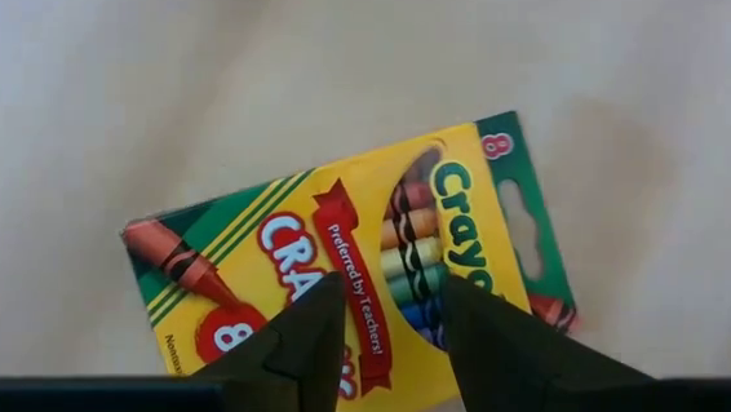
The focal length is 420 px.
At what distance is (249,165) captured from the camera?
10.1 cm

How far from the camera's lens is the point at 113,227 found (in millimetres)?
91

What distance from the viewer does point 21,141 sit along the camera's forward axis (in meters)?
0.094

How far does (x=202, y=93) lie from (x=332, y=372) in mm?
70

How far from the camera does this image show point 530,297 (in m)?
0.107

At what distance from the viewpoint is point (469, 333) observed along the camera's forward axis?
0.282 feet

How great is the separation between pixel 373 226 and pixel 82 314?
0.070m

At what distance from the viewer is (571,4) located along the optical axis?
4.36 inches

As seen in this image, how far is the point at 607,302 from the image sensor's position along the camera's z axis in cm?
10.7

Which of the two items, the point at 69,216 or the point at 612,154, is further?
the point at 612,154

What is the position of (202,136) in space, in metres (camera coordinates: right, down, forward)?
(-0.039, -0.017, 0.099)

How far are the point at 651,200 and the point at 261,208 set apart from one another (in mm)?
104

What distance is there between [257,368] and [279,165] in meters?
0.054

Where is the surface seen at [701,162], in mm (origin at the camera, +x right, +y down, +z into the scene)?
(93, -12, 117)

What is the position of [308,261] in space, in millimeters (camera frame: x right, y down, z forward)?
(-14, 14, 102)

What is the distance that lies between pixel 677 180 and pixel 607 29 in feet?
0.150

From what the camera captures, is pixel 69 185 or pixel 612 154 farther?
pixel 612 154

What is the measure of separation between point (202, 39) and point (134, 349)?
0.074 meters

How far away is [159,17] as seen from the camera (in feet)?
0.319

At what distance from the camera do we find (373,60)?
10.4 centimetres
